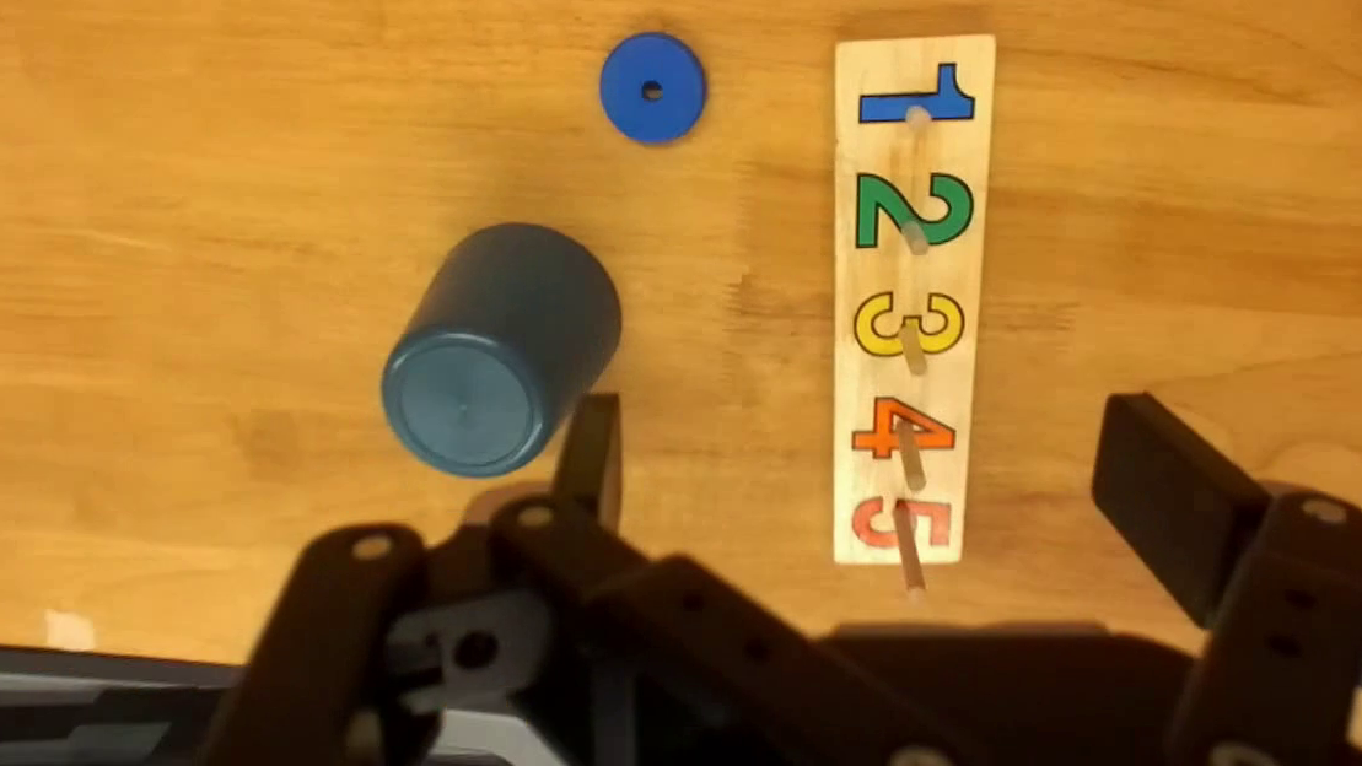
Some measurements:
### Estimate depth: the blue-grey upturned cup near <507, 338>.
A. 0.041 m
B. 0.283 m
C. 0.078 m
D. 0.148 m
B

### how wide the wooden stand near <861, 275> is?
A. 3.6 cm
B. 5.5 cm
B

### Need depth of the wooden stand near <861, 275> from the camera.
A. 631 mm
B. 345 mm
B

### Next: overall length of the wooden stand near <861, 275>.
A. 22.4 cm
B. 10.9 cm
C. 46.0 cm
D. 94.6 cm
A

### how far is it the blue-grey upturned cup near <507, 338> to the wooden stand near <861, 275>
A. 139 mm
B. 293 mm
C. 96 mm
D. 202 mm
A

